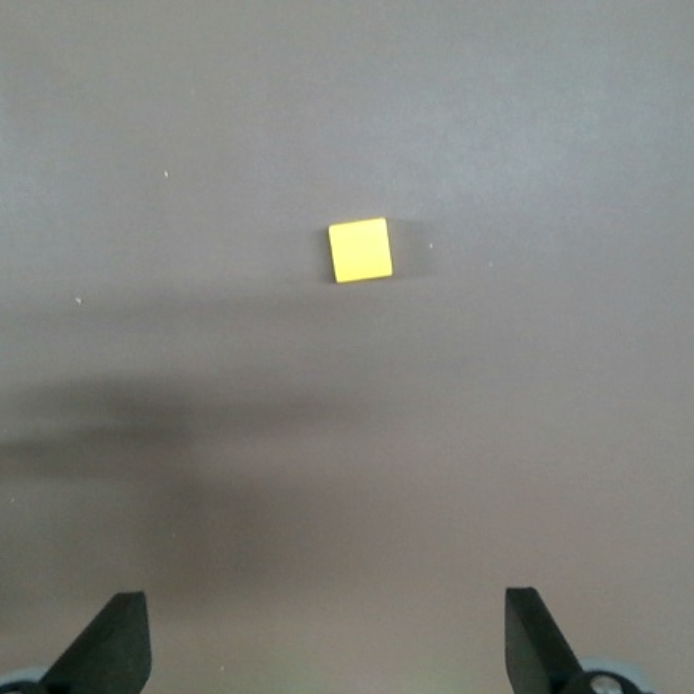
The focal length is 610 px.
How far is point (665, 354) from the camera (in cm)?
58.6
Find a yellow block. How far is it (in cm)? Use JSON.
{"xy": [361, 249], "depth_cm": 53.2}
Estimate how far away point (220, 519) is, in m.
0.652
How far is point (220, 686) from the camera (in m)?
0.710
